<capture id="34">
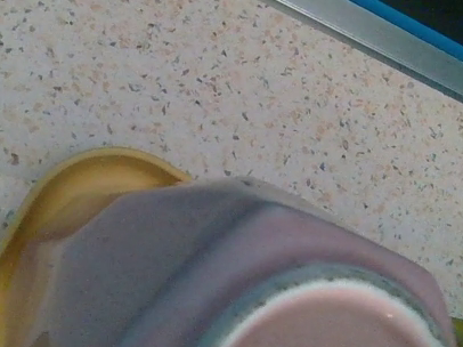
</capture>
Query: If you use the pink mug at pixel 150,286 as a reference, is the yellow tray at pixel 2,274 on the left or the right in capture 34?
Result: left
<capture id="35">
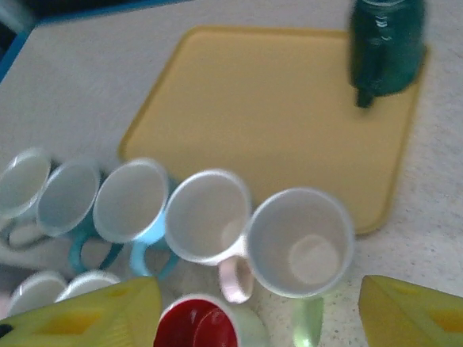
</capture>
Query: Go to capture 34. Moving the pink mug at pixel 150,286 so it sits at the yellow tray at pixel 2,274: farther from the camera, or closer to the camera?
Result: farther
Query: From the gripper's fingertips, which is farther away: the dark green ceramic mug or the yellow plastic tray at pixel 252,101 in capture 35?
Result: the yellow plastic tray
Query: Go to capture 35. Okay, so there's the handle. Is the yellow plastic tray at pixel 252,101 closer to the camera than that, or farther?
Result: farther
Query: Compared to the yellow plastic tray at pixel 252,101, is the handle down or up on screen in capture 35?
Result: down
